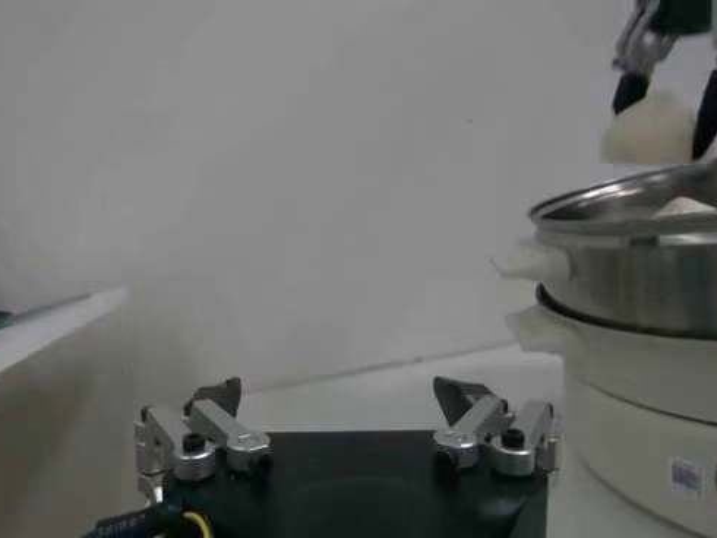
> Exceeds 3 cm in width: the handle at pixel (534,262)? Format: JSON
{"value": true}
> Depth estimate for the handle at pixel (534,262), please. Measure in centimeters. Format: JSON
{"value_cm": 35.2}
